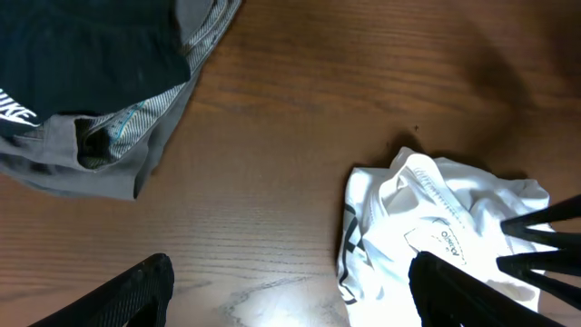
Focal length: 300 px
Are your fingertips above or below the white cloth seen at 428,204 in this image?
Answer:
The fingertips appear below the white cloth seen at 428,204 in the image.
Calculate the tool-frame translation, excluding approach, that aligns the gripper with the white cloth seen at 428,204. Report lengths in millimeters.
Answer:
Shift 122 millimeters right and 76 millimeters down.
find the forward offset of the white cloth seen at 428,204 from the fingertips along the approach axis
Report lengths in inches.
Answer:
It's 5.9 inches.
